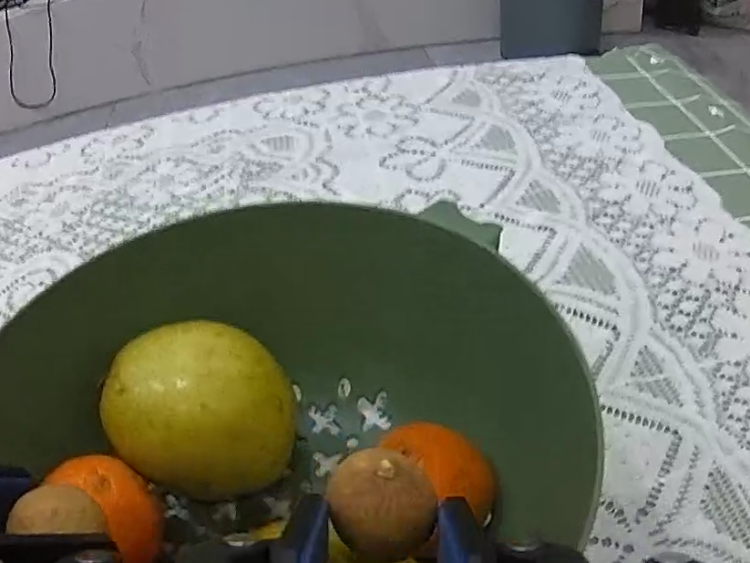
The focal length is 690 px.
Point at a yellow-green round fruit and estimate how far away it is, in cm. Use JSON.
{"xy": [200, 405], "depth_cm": 21.6}
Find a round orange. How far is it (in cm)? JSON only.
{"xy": [133, 512], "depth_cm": 20.6}
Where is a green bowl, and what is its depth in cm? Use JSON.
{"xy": [392, 318], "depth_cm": 25.5}
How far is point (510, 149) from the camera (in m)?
0.421
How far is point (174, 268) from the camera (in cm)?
24.8
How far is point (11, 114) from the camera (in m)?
1.527
